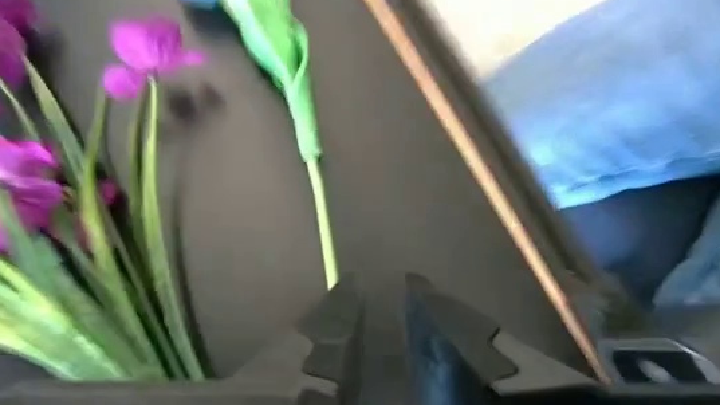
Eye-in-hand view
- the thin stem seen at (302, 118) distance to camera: 18 cm
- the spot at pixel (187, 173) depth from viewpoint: 18 cm
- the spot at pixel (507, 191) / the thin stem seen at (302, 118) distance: 9 cm
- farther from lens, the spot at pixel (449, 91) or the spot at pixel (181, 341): the spot at pixel (449, 91)
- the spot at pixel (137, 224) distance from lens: 17 cm
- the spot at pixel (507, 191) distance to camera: 19 cm
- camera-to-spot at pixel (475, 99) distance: 20 cm
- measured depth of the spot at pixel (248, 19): 18 cm
